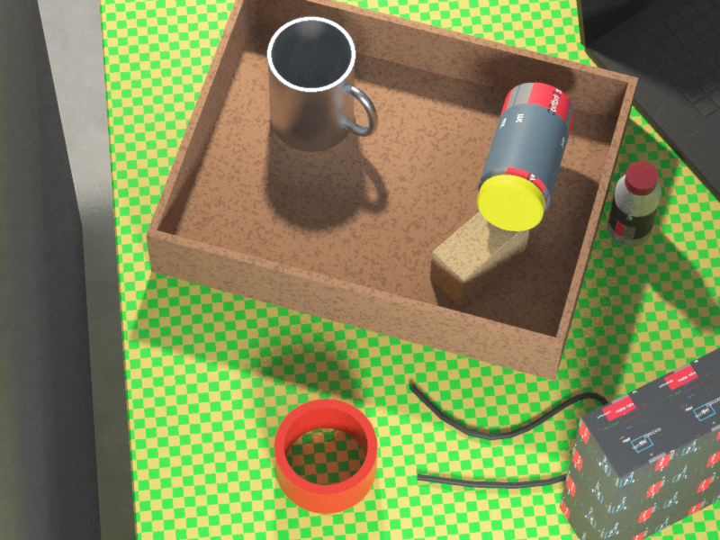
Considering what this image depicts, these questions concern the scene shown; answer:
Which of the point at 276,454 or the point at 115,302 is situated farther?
the point at 115,302

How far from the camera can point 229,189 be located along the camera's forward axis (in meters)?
2.316

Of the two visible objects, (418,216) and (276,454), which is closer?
(276,454)

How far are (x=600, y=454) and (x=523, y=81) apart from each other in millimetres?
500

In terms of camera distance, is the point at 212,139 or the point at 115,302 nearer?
the point at 212,139

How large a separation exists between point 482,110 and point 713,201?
244 mm

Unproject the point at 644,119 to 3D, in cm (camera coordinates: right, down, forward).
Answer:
(28.3, -15.0, 236.1)

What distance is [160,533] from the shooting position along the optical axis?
7.078 ft

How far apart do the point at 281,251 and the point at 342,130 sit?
0.138 m

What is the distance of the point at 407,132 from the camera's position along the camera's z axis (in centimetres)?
234.7

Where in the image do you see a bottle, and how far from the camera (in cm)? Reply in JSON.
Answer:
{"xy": [634, 205], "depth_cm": 222.8}

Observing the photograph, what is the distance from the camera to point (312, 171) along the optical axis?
91.58 inches

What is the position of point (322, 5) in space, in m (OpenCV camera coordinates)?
(-0.037, -0.259, 2.331)

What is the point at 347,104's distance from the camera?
2293 mm

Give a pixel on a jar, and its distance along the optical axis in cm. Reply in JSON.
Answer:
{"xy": [525, 157], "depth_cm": 219.7}

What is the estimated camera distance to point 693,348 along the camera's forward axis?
2247mm

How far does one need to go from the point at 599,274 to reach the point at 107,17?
56.6 cm

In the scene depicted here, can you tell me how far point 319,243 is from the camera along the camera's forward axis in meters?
2.290

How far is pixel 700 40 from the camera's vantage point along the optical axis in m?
2.390
